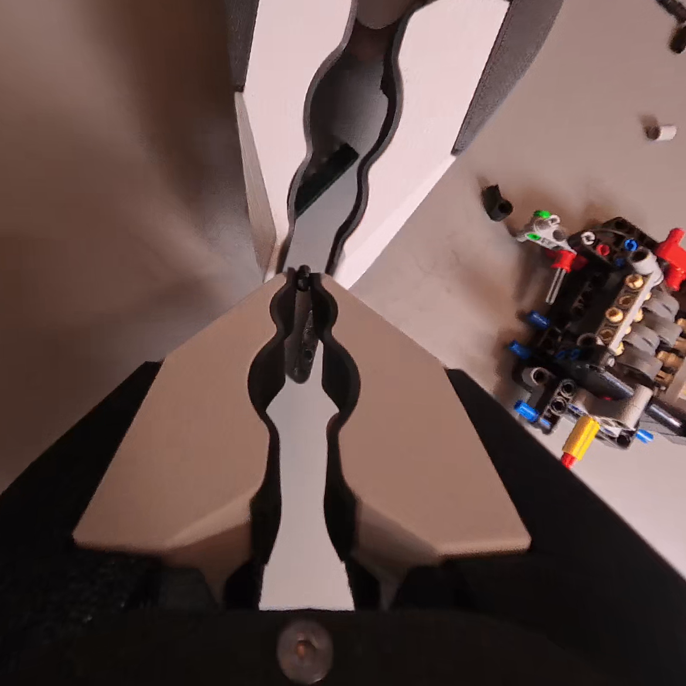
Depth estimate for the spot at pixel 444,252, please. Report lengths in inches. Digits only. 8.5
Depth-wise, the spot at pixel 441,516 or the spot at pixel 7,331: which comes first? spot at pixel 441,516
the camera and the spot at pixel 474,410 more than 1.7 inches apart? Yep.
How far does the camera sit from the spot at pixel 67,297 in inches? Digits only. 7.3
camera to the spot at pixel 114,249 distance pls
Report lengths in inches. Digits only. 7.5
